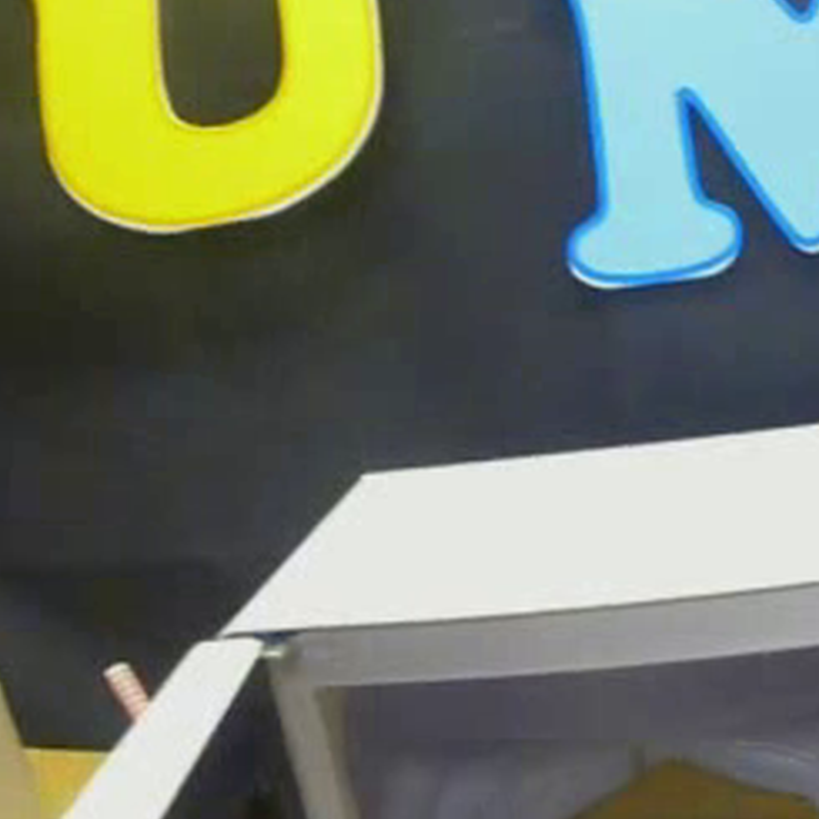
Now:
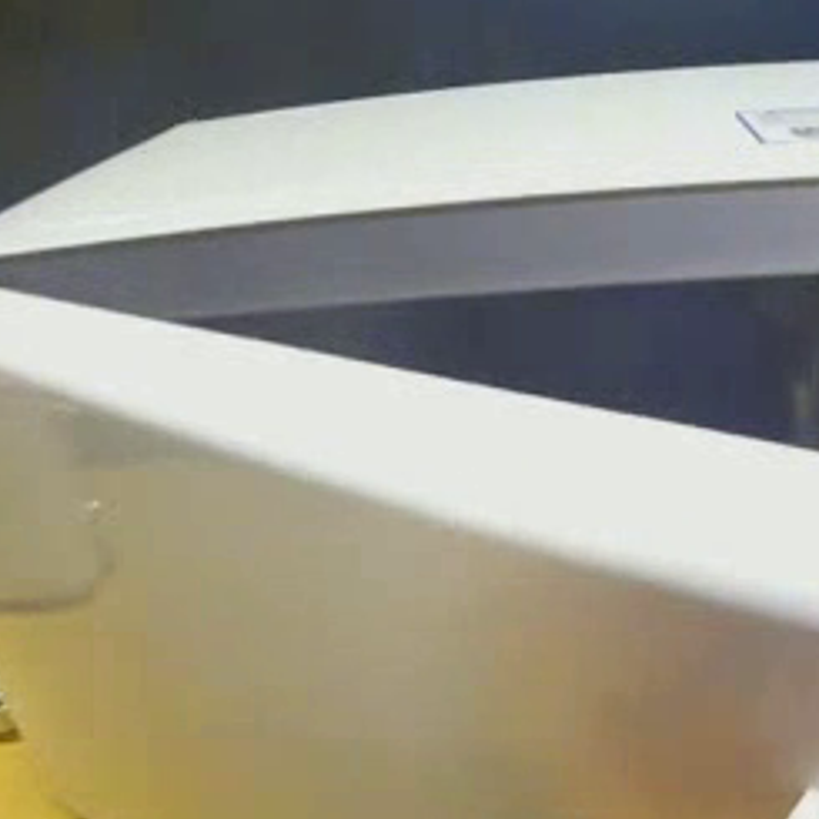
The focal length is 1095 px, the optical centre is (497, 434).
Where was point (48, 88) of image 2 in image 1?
[217, 406]
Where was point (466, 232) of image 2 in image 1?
[741, 607]
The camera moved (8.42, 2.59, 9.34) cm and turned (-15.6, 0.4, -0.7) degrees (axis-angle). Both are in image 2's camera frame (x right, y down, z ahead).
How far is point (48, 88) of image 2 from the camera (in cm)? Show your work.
Match in image 1: (217, 406)
Lens distortion: too large to triangulate
Estimated depth ≈ 62.3 cm
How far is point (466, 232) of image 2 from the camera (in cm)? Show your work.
Match in image 1: (741, 607)
Lens distortion: too large to triangulate
Estimated depth ≈ 25.8 cm
